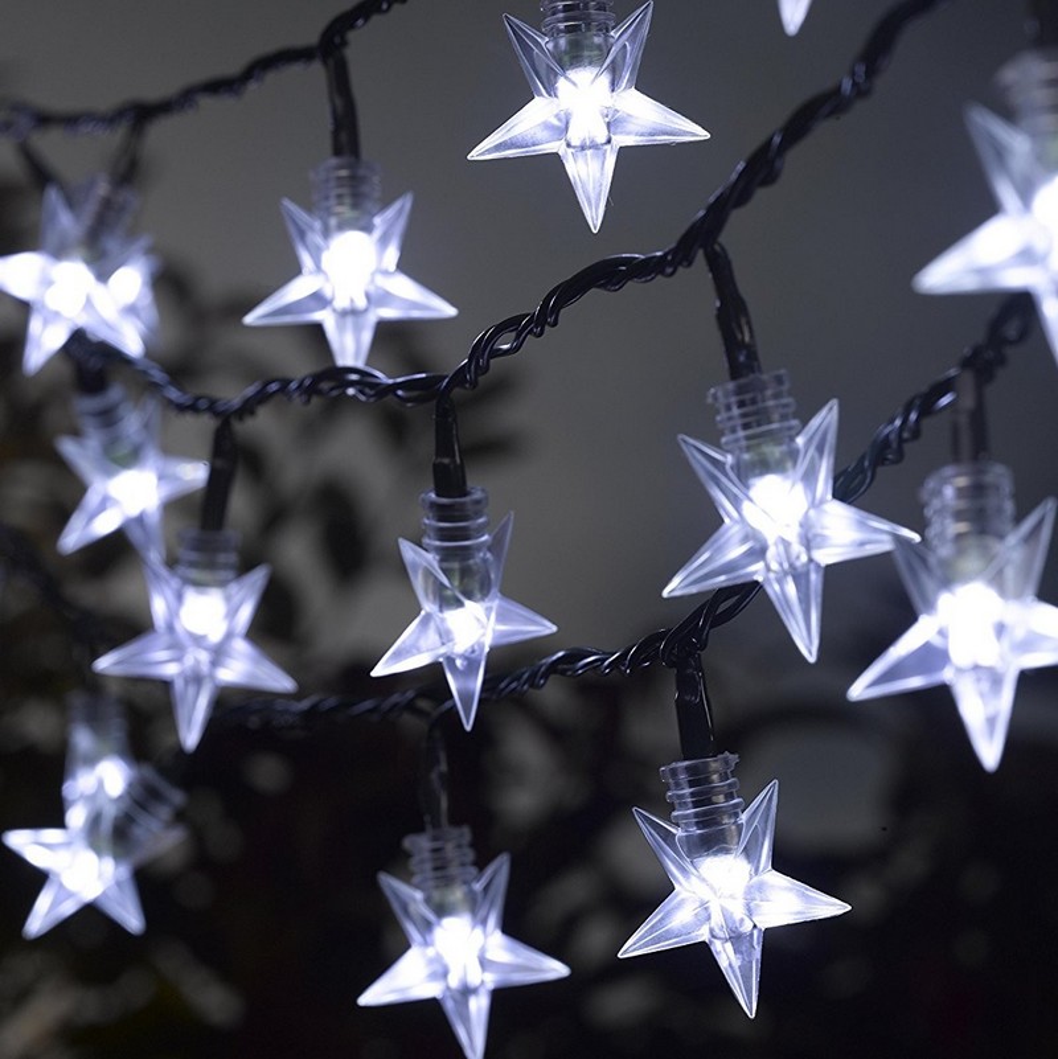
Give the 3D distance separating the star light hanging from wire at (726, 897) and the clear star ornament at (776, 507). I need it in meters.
About 0.073 metres.
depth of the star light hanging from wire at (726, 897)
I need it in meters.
About 0.390 metres.
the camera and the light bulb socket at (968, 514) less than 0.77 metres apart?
Yes.
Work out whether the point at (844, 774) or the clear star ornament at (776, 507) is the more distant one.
The point at (844, 774).
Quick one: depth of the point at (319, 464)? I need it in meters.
About 0.554 metres.
